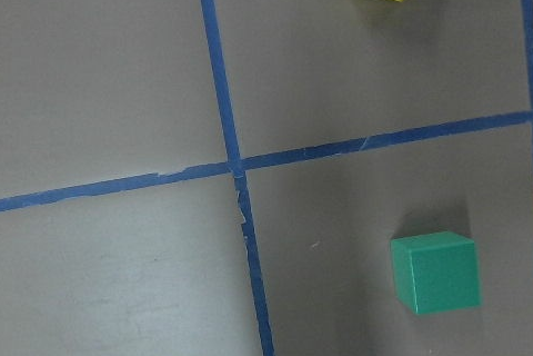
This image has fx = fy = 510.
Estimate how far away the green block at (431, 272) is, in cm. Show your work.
Real size ≈ 6.2 cm
Edge pixels: (394, 278), (477, 266)
Size in the image = √((477 - 394)² + (278 - 266)²) = 84 px
Depth = focal length × real size / size in the image = 510 × 6.2 / 84 = 37.6 cm
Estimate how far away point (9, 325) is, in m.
0.422
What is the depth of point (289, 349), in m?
0.427
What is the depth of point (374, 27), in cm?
39.4
